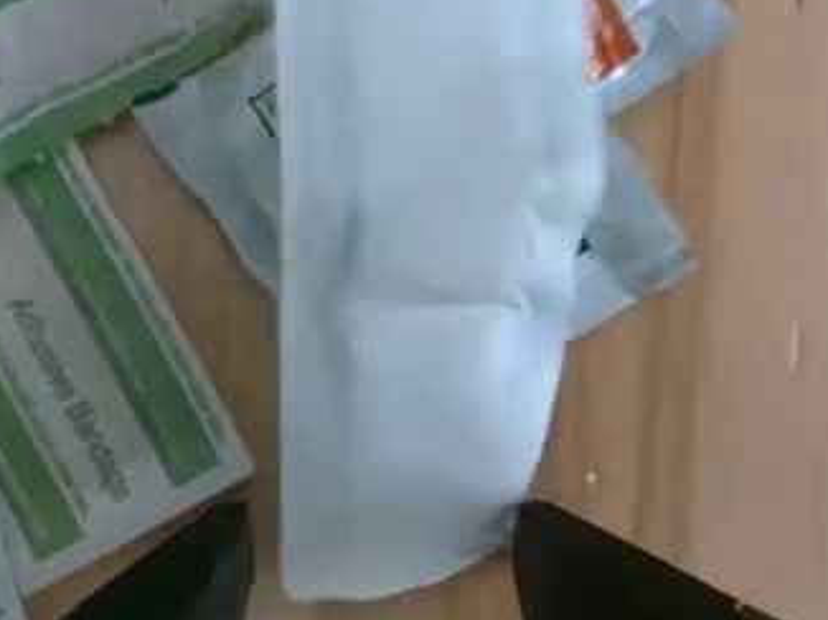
Operator: If a scanner bar swept this photo starting at its right side, which would it pass over sooner, the orange label at (615, 49) or the small white packet at (209, 123)?
Robot: the orange label
Operator: Which border of the image, right or left, is nearer to the orange label at (615, 49)?
Robot: right
